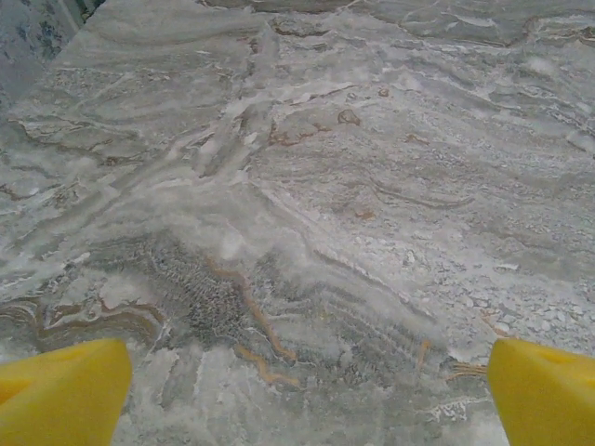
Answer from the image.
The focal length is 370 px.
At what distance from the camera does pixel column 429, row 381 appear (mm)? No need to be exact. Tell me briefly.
Pixel column 429, row 381 sits 133 mm from the camera.

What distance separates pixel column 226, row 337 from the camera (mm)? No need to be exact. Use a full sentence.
The distance from the camera to pixel column 226, row 337 is 148 mm.

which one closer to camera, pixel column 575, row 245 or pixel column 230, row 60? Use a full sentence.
When pixel column 575, row 245 and pixel column 230, row 60 are compared by distance to the camera, the closer is pixel column 575, row 245.

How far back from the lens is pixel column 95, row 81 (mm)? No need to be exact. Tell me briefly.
Pixel column 95, row 81 is at a depth of 268 mm.

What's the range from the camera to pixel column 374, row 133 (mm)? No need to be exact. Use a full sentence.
From the viewpoint of this photo, pixel column 374, row 133 is 214 mm away.

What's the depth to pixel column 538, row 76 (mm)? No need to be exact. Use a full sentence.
The estimated depth of pixel column 538, row 76 from the camera is 238 mm.

